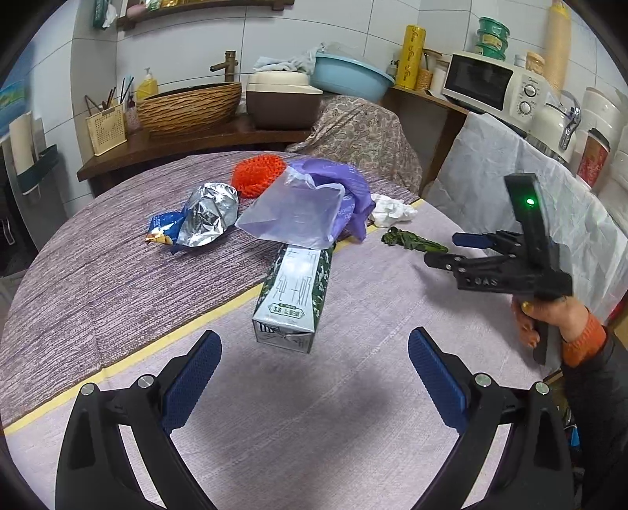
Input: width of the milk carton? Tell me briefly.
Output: About 4.8 centimetres, judging by the image.
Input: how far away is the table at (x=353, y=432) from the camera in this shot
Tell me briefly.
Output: Roughly 14.7 centimetres.
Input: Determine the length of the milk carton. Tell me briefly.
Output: I'd guess 8.4 centimetres.
